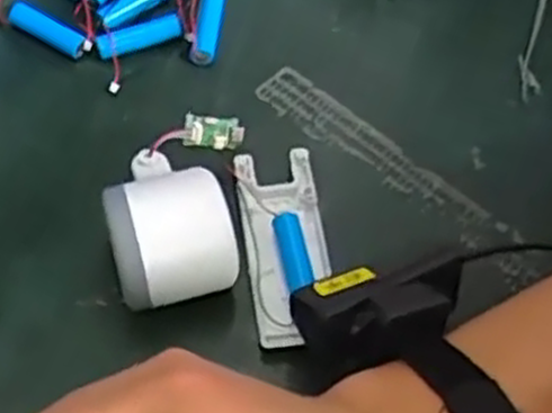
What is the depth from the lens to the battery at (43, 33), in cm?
50.7
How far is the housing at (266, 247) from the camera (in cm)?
42.2
